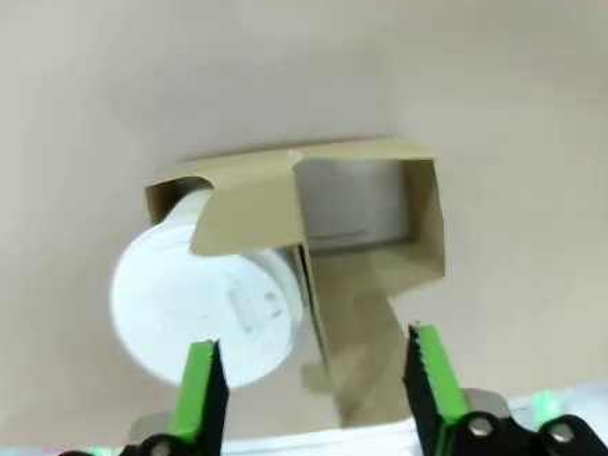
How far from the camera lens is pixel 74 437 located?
0.440 meters

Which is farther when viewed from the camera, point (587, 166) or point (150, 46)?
point (587, 166)

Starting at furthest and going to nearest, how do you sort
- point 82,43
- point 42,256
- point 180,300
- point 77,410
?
point 77,410 > point 42,256 > point 82,43 > point 180,300

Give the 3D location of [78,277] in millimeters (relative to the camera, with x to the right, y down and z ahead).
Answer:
(-190, 41, 396)

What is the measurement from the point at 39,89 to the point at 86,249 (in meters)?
0.137

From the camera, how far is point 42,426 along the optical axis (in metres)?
0.435

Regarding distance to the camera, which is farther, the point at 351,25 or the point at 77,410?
the point at 77,410

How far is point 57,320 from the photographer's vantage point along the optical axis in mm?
405

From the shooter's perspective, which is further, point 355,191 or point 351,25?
point 355,191

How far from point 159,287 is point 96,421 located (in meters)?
0.306

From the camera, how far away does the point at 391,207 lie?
0.398 m

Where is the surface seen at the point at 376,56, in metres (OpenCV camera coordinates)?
(0.055, -0.130, 0.365)

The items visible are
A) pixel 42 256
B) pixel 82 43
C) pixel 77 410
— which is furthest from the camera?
pixel 77 410

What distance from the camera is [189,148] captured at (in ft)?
1.231

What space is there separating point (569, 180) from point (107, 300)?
413 millimetres

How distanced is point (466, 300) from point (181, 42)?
0.318m

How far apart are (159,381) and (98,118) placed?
0.770ft

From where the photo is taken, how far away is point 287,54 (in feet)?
1.186

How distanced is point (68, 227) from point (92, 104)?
0.102m

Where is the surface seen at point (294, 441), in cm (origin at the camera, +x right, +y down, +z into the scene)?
(-1.1, 27.6, 61.4)

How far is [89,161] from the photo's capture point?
0.372 meters

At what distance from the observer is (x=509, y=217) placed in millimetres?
407

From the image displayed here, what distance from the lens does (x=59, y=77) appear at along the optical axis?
0.353m
